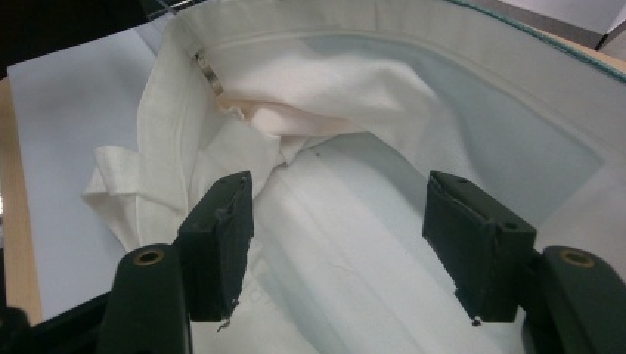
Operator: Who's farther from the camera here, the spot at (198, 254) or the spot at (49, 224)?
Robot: Of the two, the spot at (198, 254) and the spot at (49, 224), the farther is the spot at (49, 224).
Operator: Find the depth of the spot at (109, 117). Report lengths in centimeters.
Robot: As far as I can tell, the spot at (109, 117) is 32.8 centimetres from the camera.
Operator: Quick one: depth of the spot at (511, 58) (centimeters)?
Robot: The spot at (511, 58) is at a depth of 15.1 centimetres.
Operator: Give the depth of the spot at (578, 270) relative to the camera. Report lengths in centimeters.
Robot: From the lens, the spot at (578, 270) is about 6.0 centimetres away.
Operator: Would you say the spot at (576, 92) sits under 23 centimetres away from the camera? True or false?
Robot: true
